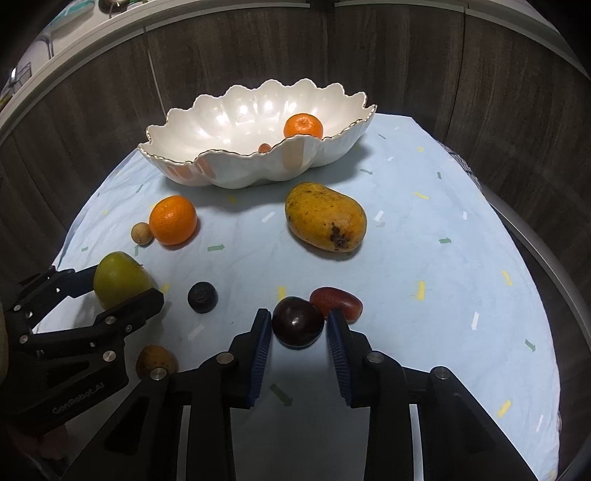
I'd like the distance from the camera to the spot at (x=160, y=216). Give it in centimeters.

From the viewpoint of this photo, the spot at (x=160, y=216) is 16.1 centimeters away.

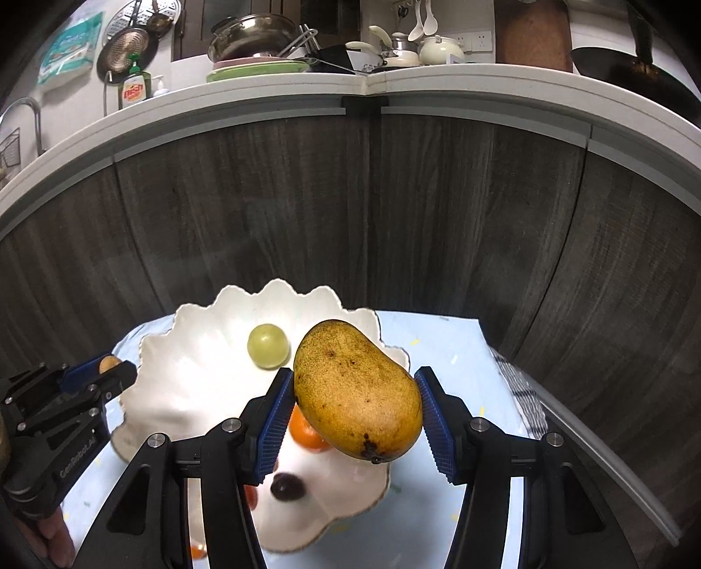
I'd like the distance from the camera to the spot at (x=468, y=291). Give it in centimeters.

From the viewpoint of this photo, the spot at (x=468, y=291) is 38.1 centimeters away.

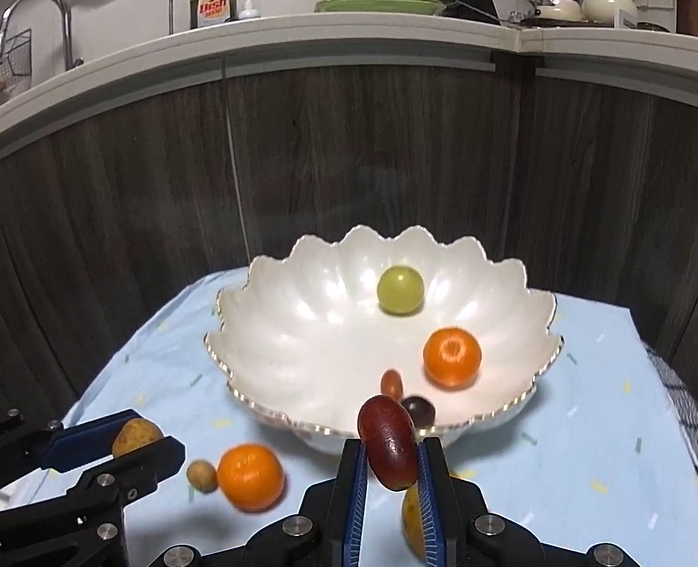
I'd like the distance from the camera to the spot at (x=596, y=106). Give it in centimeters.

From the viewpoint of this photo, the spot at (x=596, y=106) is 39.4 centimeters away.

